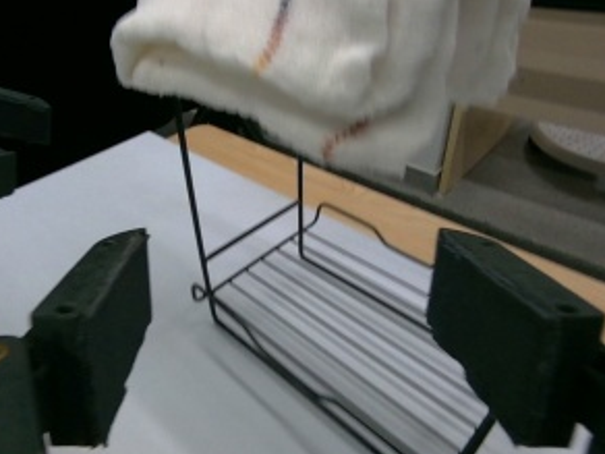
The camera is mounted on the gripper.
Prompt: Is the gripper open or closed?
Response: Open

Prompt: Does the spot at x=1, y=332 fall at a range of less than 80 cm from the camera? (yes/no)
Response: Yes

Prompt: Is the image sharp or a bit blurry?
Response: A bit blurry

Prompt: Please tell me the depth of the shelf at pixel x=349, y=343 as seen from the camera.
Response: 34.6 cm

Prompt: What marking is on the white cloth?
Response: Coloured stripes

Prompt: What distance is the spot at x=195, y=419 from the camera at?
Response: 29.2 cm

